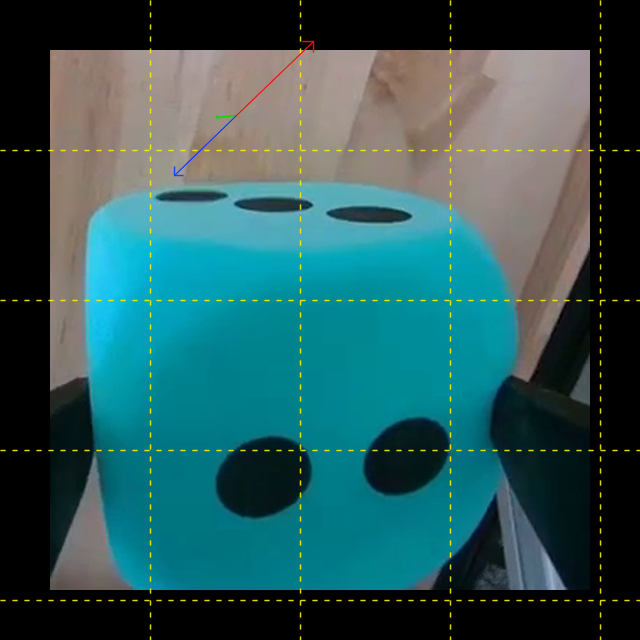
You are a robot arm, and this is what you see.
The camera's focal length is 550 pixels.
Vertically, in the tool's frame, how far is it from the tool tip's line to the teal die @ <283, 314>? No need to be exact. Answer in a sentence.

For the arm to point straight at the teal die @ <283, 314>, its up/down shift in the gripper's own frame is 26mm up.

